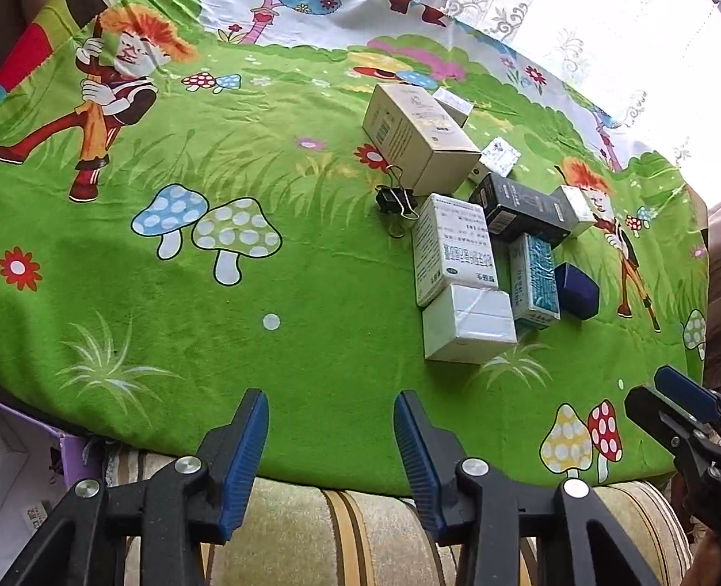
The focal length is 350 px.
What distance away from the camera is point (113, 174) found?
0.696 ft

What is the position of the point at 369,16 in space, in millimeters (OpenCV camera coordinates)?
(25, -420, 419)

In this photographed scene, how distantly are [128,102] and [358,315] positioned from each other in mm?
289

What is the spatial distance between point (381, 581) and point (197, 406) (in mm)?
125

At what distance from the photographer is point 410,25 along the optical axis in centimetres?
43.3

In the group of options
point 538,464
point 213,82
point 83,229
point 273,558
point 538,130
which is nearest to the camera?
point 273,558

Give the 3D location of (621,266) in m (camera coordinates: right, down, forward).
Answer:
(0.320, -0.035, 0.346)

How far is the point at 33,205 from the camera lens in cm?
16.5

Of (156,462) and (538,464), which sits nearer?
(156,462)

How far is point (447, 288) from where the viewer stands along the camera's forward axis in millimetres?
201

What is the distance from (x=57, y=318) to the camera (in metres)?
0.156

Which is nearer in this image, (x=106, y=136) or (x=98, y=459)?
(x=98, y=459)

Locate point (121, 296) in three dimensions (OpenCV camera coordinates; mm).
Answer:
(-141, 1, 175)

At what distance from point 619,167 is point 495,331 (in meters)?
0.525

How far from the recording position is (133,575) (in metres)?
0.085

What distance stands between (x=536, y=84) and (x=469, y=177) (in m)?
0.355

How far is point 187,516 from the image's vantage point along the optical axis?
0.183ft

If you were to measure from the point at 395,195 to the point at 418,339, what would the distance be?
0.102m

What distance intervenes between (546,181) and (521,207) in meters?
0.159

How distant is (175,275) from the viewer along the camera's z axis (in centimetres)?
19.1

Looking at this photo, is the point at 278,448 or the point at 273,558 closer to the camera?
the point at 273,558

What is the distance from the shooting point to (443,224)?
219 mm

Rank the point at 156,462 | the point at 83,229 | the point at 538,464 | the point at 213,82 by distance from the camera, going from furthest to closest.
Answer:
1. the point at 213,82
2. the point at 538,464
3. the point at 83,229
4. the point at 156,462
